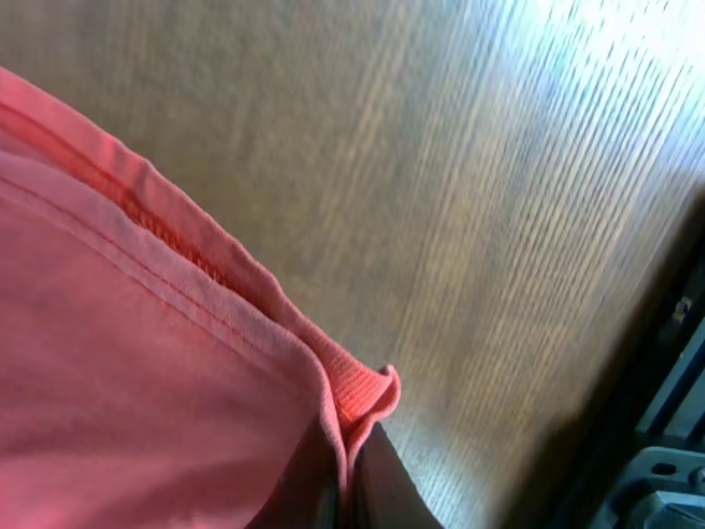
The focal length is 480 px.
Query: Does the camera see the surface at column 174, row 181 from a shorter distance than the surface at column 417, row 422? Answer in JSON.
Result: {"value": true}
Query: Does the camera see the surface at column 652, row 341 from a shorter distance than the surface at column 174, row 187? Answer in JSON.
Result: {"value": false}
Query: Does the camera see the surface at column 461, row 498 from a shorter distance than the surface at column 63, row 256? Answer in JSON.
Result: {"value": false}
Query: How far does the surface at column 87, row 93 lie from the point of view of this shot (cm)? Answer in JSON.
Result: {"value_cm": 13.8}
Query: Measure the surface at column 461, row 498 to the surface at column 174, row 181, straight line. Measure in cm. Answer in JSON.
Result: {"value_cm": 19.0}
